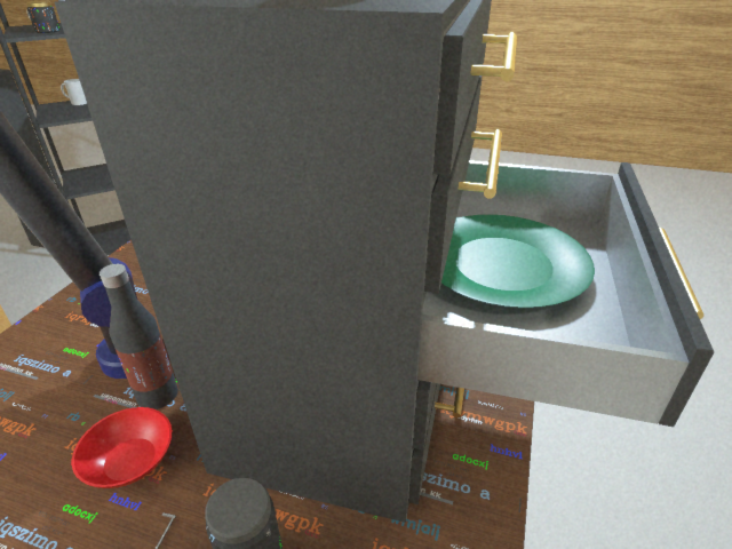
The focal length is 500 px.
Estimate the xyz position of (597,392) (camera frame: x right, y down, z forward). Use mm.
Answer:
(203, 104, 434)

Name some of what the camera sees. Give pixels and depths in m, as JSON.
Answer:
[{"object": "plate", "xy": [515, 262], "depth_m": 0.635}, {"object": "jar", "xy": [241, 516], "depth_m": 0.473}, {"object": "bowl", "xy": [121, 447], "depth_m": 0.679}, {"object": "bottle", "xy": [137, 342], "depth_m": 0.664}]

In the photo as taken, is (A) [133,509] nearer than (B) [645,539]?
Yes

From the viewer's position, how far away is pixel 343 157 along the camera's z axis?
34.8 centimetres

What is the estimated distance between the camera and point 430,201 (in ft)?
1.185

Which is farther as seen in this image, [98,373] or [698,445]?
[698,445]

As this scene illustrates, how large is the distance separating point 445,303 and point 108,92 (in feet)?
1.275

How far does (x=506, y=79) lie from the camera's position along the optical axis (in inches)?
16.11

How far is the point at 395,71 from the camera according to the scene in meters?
0.307

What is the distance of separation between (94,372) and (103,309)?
0.151 metres

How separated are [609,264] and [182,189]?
52.0cm

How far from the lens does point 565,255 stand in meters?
0.636

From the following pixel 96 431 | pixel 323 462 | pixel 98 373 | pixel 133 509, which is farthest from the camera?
pixel 98 373

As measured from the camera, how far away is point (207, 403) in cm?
56.0

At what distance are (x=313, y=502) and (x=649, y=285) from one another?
0.456 m

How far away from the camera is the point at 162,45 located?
0.336 metres

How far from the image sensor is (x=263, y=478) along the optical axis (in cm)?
62.1

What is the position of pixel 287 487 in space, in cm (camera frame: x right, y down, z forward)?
(-9.8, 26.6, 61.9)
